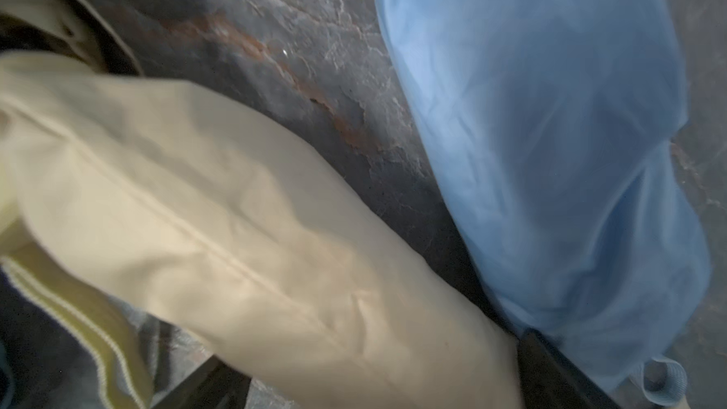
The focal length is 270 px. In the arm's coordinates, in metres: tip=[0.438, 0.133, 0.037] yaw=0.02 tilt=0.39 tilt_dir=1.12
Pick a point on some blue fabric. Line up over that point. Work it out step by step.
Blue fabric: at (513, 143)
Where the gripper would land: (367, 321)
Gap right in the image ≈ 0.034 m
Gap up in the image ≈ 0.068 m
Image right, in the arm's axes = (cos(yaw), sin(yaw)) = (cos(0.02), sin(0.02)) = (1.000, 0.020)
Image up, in the arm's axes = (-sin(yaw), cos(yaw)) = (-0.020, 1.000)
Move = gap right * image right + gap up * image up = 0.034 * (1.000, 0.020) + 0.068 * (-0.020, 1.000) = (0.033, 0.069) m
Goal = tip + move = (0.438, 0.133) + (0.033, 0.069) = (0.471, 0.202) m
Distance to move = sqrt(0.033^2 + 0.069^2) = 0.076 m
Lined up before the move (within 0.02 m)? 0.076 >= 0.02, so no
